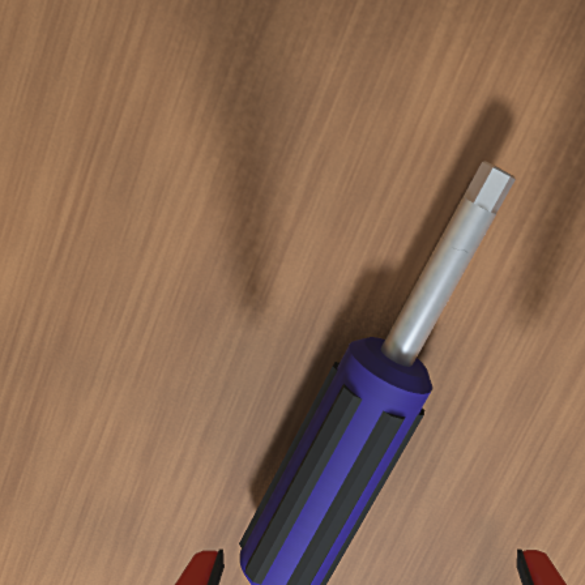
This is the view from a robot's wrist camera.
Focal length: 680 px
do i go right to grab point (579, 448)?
Yes.
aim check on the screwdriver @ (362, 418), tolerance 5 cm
Yes.
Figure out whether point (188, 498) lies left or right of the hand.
Left.
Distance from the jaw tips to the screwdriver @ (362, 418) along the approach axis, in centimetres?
2.2 cm.
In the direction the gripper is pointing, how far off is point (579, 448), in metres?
0.046 m.
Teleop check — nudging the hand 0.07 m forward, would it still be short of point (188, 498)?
No.
